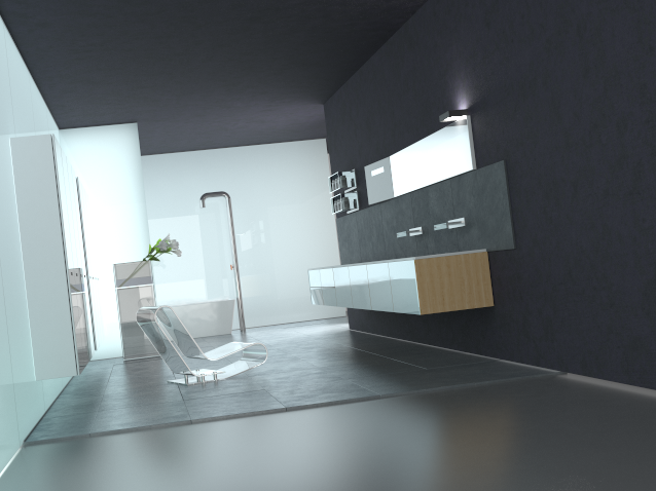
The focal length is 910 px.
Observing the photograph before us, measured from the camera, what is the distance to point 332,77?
13.2 m

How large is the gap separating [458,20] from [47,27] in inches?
160

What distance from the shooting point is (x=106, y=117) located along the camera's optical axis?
46.0 feet

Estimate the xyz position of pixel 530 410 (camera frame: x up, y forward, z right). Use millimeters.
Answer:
(-1102, 6211, 1342)

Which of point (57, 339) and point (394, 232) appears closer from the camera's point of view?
point (57, 339)

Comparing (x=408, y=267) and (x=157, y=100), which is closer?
(x=408, y=267)

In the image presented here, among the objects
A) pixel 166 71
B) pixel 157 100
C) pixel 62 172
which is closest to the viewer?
pixel 62 172

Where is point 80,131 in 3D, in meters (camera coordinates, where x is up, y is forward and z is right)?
(1.84, 14.49, -4.00)

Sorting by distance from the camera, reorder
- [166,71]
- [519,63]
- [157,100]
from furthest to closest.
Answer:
[157,100], [166,71], [519,63]

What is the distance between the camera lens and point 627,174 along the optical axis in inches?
252

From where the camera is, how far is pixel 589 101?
22.3 ft

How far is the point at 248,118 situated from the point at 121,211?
9.22ft

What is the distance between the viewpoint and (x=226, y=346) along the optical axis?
10286 millimetres

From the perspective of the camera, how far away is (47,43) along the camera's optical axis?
31.2 ft

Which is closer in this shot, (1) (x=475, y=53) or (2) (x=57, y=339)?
(2) (x=57, y=339)

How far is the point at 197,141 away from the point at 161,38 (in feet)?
25.2

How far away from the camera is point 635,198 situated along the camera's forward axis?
6.34 meters

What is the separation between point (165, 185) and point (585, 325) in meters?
12.6

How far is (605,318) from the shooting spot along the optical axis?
692 cm

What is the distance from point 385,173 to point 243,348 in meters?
3.37

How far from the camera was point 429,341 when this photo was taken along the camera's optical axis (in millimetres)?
11094

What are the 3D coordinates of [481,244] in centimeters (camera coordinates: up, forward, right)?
(0, 907, 149)

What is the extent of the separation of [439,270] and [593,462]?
4350 millimetres
